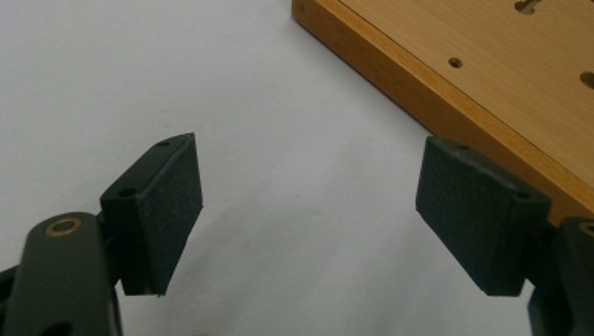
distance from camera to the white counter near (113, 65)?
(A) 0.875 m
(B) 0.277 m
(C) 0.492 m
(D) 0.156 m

D

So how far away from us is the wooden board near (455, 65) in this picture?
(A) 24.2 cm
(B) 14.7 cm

B

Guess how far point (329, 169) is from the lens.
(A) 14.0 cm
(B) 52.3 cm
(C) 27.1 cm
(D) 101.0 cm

A

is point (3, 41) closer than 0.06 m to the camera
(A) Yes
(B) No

B

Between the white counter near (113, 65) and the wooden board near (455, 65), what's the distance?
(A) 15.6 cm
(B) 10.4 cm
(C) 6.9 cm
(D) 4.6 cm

A

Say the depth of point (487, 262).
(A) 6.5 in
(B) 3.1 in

B

